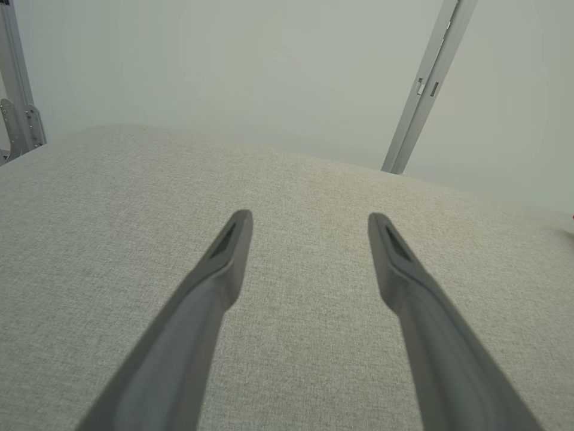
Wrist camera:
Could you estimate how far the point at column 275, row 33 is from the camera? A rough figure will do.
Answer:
0.61 metres
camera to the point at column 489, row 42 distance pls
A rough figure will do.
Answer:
0.60 metres
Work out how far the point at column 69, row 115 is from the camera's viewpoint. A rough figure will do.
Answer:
0.73 metres
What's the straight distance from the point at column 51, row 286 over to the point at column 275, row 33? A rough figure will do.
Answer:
0.61 metres
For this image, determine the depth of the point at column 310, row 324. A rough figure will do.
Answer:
0.22 metres
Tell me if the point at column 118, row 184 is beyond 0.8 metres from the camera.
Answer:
No
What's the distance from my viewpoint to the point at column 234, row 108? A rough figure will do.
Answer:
0.71 metres
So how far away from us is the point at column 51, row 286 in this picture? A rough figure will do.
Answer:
0.21 metres
